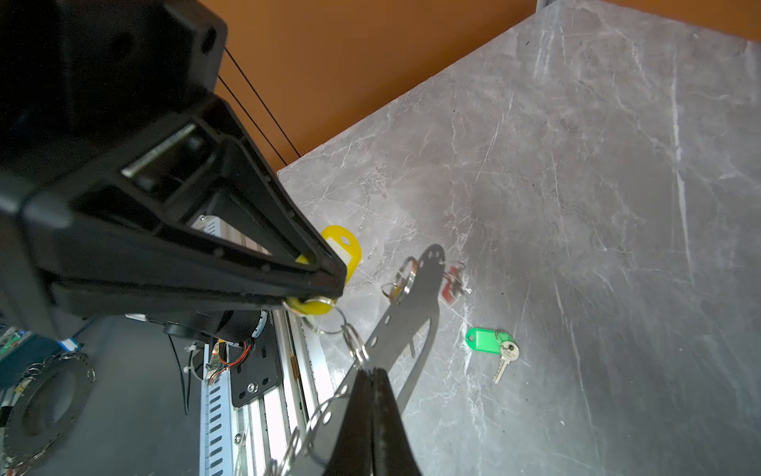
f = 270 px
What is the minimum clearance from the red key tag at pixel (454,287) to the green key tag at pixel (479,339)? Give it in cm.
3
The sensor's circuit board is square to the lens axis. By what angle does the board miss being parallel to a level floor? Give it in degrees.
34
